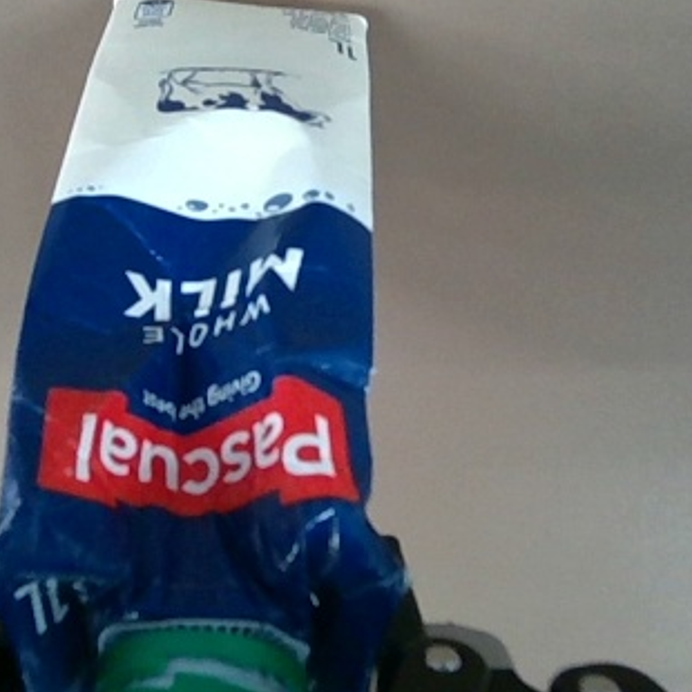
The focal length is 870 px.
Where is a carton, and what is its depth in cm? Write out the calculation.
Location: (210, 356)
Edges: (12, 396), (367, 396)
Size in pixels = 367 − 12 = 355 px
Real size ≈ 5.7 cm
Depth = focal length × real size / size in pixels = 870 × 5.7 / 355 = 14.0 cm
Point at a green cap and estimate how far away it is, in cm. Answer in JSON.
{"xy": [210, 690], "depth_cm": 11.6}
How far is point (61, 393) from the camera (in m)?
0.140
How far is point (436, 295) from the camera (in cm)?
32.5
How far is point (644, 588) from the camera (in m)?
0.408
